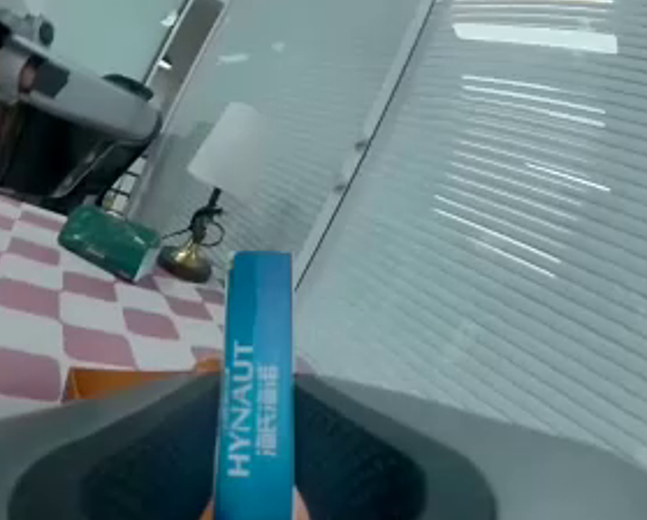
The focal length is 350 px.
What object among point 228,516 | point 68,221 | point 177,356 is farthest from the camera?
point 68,221

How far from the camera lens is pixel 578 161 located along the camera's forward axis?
18.38 inches

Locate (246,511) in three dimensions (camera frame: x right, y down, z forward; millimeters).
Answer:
(-18, 71, 88)

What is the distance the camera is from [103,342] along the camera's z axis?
0.384 metres

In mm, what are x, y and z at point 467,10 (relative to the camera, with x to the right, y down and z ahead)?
(321, -498, 605)

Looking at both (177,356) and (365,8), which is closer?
(177,356)

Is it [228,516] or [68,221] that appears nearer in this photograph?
[228,516]

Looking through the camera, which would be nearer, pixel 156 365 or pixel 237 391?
pixel 237 391

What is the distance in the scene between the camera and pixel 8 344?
273 mm

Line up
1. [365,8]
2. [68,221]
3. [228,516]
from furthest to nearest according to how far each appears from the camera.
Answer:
[365,8]
[68,221]
[228,516]

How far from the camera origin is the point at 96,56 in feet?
5.604

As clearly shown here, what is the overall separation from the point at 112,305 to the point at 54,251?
15.5 cm

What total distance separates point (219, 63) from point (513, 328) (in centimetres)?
132.6

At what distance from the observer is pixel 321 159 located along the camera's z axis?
0.774 metres

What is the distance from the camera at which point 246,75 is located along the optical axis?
41.43 inches

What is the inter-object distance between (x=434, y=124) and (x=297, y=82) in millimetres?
442

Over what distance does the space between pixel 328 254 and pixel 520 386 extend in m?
0.412

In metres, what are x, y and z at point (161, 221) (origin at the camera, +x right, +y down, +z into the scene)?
(-0.615, -0.136, 1.226)

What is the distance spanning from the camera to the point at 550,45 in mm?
501

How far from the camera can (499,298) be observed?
516 millimetres

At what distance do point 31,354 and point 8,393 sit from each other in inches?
2.56

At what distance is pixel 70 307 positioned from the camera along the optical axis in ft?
1.301

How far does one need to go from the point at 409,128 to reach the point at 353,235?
9.35 inches
